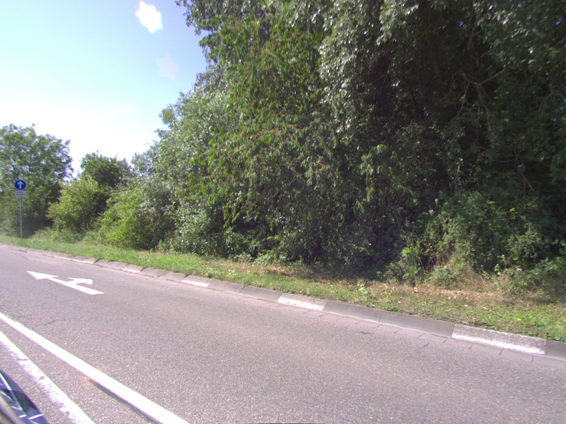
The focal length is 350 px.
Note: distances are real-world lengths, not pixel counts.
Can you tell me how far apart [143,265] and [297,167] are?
509 cm

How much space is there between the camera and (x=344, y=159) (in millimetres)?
10214

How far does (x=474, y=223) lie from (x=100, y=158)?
3963 centimetres

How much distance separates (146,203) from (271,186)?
8.16 m

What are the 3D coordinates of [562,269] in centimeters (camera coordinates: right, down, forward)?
(562, 113, 704)

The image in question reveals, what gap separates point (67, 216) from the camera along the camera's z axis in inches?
848

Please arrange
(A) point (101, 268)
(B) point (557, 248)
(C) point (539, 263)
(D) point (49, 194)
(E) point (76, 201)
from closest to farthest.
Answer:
(C) point (539, 263) < (B) point (557, 248) < (A) point (101, 268) < (E) point (76, 201) < (D) point (49, 194)

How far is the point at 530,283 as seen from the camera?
6.82 metres

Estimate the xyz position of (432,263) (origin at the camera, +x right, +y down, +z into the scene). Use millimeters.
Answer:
(3992, 1342, 9393)

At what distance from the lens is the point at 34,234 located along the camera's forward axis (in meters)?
29.7

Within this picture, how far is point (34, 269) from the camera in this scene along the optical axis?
1053cm

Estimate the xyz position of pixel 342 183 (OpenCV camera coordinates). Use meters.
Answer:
(1.52, -0.71, 8.91)

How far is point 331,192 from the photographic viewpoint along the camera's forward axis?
998cm

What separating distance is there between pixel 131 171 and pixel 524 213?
3436 cm

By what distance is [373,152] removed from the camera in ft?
28.6

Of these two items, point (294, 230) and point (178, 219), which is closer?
point (294, 230)

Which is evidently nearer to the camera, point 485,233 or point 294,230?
point 485,233

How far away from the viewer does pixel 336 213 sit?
9670mm

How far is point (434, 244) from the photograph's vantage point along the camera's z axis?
9821 mm

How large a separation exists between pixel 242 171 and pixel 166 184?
7409mm

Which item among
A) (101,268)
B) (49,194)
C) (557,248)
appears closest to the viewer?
(557,248)

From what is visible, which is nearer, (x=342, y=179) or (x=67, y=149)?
(x=342, y=179)

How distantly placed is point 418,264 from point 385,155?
316 centimetres
